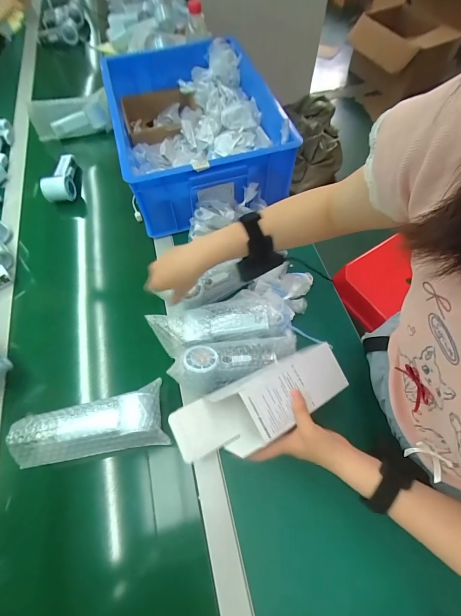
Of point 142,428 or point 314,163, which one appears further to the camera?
point 314,163

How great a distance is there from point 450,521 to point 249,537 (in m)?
0.257

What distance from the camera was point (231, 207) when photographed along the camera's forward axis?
62.8cm

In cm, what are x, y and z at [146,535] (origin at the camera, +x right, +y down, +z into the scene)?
(-29.5, 80.1, 106.5)

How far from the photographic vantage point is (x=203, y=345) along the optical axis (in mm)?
505

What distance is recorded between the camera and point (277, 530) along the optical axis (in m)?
0.438

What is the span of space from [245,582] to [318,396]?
0.267 m

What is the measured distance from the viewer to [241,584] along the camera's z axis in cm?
40.8

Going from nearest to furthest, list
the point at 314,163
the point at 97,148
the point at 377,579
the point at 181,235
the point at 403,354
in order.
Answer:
the point at 403,354 < the point at 377,579 < the point at 181,235 < the point at 97,148 < the point at 314,163

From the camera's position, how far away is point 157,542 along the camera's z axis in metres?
1.058

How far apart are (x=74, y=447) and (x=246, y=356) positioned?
0.947ft

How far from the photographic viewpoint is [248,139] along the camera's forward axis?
25.76 inches

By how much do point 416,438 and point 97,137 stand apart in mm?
1008

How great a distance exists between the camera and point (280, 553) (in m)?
0.424

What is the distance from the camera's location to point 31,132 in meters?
0.848

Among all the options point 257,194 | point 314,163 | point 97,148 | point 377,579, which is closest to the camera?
point 377,579

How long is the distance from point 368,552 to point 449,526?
0.162 metres

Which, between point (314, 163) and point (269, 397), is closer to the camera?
point (269, 397)

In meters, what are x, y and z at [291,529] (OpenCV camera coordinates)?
(0.088, 0.321, 0.438)

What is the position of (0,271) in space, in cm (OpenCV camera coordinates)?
(-46.3, -7.4, 60.9)

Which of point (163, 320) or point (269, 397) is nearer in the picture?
point (269, 397)

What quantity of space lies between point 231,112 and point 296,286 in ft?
1.476

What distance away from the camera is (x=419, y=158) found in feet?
0.690
